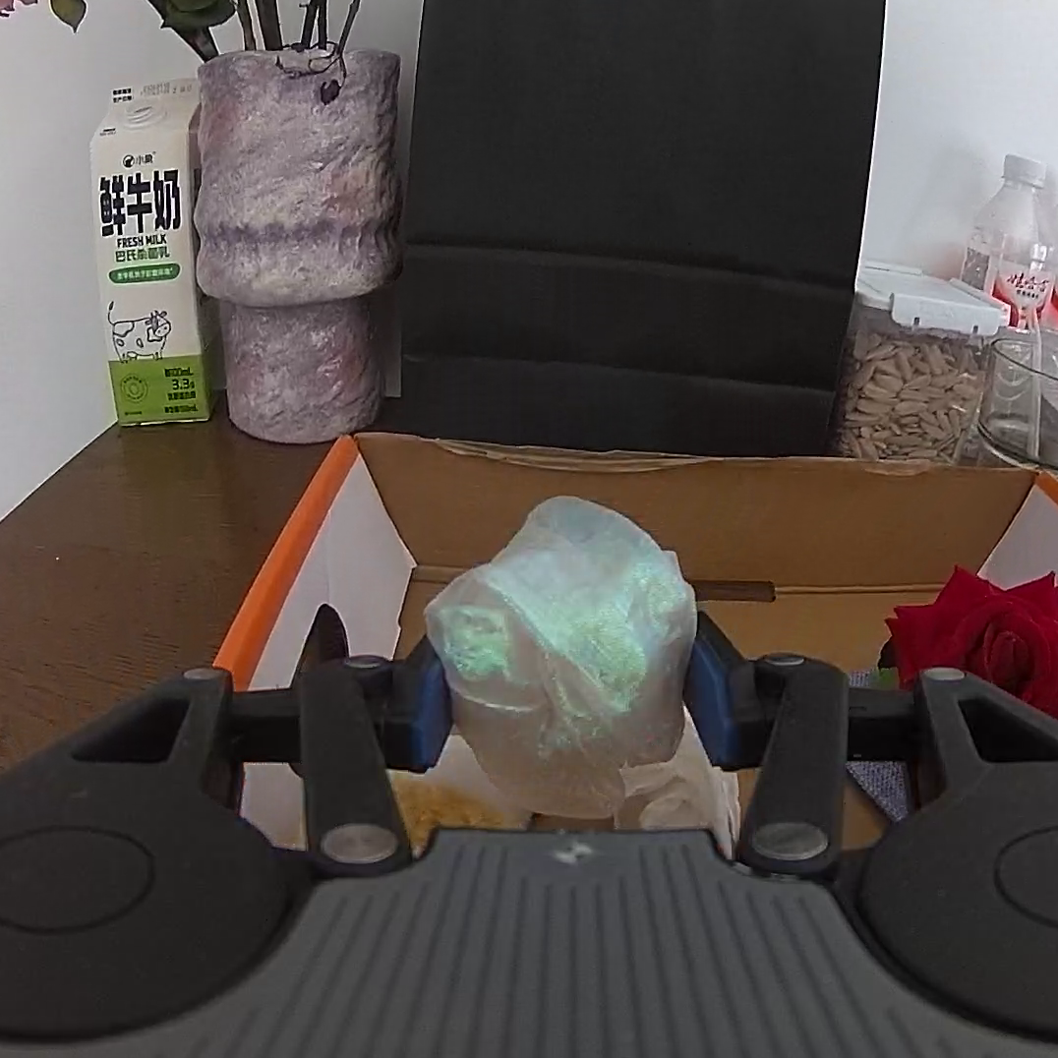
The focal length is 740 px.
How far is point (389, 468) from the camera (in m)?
0.302
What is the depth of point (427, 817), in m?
0.153
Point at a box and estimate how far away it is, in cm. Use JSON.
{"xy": [797, 555], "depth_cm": 32.7}
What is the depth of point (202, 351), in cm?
44.7
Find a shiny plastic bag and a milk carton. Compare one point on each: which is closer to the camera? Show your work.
Shiny plastic bag: at (562, 643), depth ~ 12.0 cm
Milk carton: at (164, 351), depth ~ 43.7 cm
Comparison: 12.0 < 43.7
Closer to the camera: shiny plastic bag
